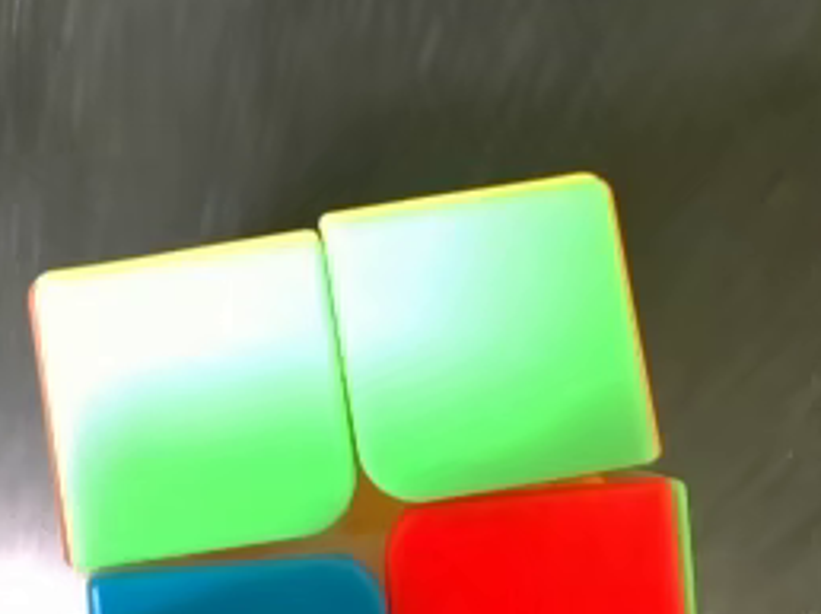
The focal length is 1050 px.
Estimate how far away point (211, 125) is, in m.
0.153
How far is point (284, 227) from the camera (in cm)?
15.4
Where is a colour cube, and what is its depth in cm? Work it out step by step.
Position in the image: (386, 364)
Edge pixels: (80, 568), (672, 483)
Span in the image = sqrt((672 - 80)**2 + (568 - 483)**2) = 598 px
True span ~ 4.7 cm
Distance from the camera = focal length * true span / span in the image = 1050 * 4.7 / 598 = 8.3 cm
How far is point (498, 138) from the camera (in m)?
0.155
